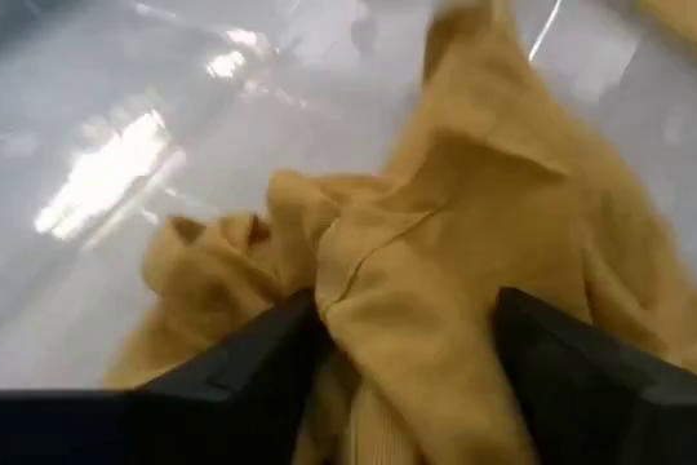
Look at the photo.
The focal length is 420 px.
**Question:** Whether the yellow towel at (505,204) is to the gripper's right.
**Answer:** Yes

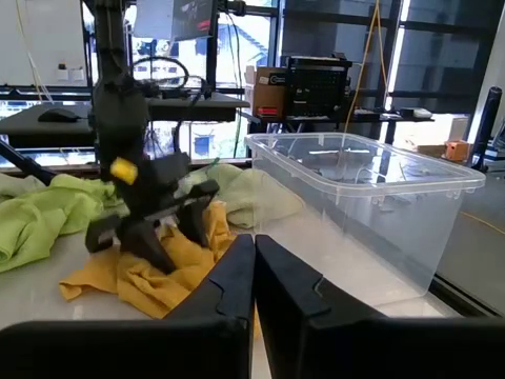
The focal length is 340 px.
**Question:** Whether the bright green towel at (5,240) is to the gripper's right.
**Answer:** No

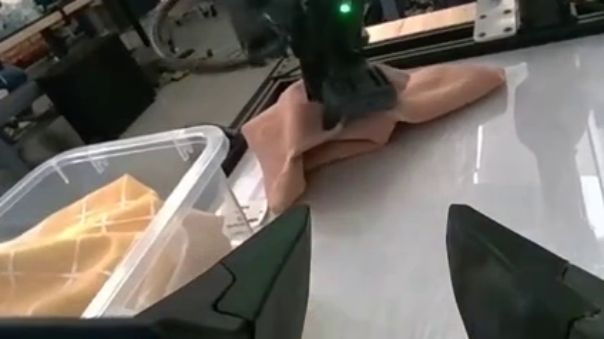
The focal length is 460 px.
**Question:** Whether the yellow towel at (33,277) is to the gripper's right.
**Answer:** No

